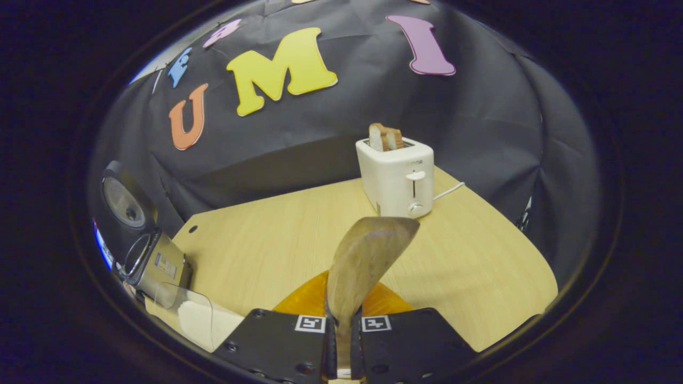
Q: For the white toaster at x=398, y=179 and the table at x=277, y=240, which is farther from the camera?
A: the table
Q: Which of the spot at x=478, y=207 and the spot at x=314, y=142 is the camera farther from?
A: the spot at x=314, y=142
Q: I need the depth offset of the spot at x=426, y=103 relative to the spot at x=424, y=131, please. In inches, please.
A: about -2.6 inches
